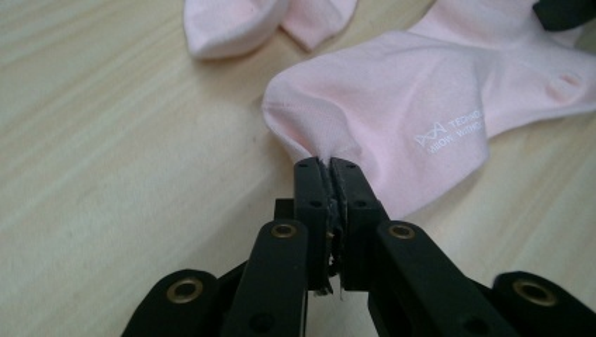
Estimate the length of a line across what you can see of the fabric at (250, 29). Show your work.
Physical span ≈ 7.7 cm
Edge pixels: (184, 29), (342, 29)
Span in pixels = 342 - 184 = 158 px
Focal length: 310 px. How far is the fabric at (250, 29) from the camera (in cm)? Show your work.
Depth = focal length · physical span / span in pixels = 310 · 7.7 / 158 = 15.1 cm
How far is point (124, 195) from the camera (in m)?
0.118
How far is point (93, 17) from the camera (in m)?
0.145
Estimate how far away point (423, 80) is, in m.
0.131
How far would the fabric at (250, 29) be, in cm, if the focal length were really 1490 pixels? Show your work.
Depth = focal length · physical span / span in pixels = 1490 · 7.7 / 158 = 72.6 cm
